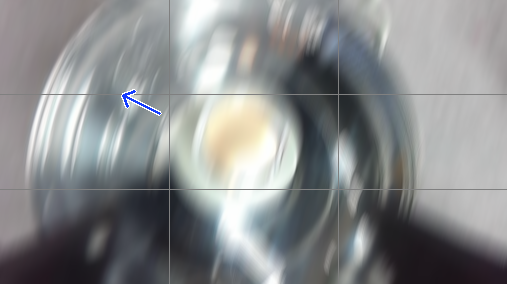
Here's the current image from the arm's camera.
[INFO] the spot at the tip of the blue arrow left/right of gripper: Left.
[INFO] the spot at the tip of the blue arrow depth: 284 mm.
